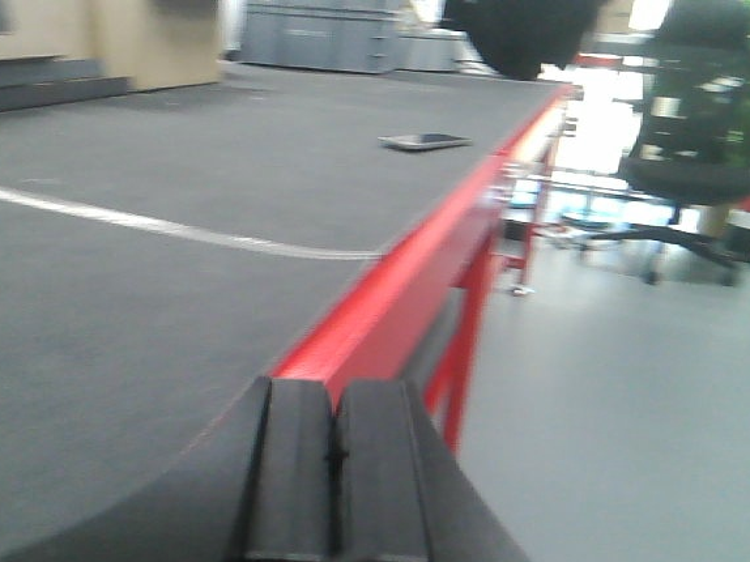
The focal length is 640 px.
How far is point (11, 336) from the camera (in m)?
0.432
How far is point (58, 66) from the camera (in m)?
1.351
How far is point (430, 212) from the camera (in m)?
0.748
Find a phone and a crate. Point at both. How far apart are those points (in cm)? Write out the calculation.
Phone: pixel (427, 140), depth ≈ 107.7 cm
Crate: pixel (342, 39), depth ≈ 228.4 cm
Offset in the image plane ≈ 63.0 cm
Depth offset = 228.4 − 107.7 = 120.7 cm
Total distance = √(offset in the image plane² + depth offset²) = √(63.0² + 120.7²) = 136.2 cm
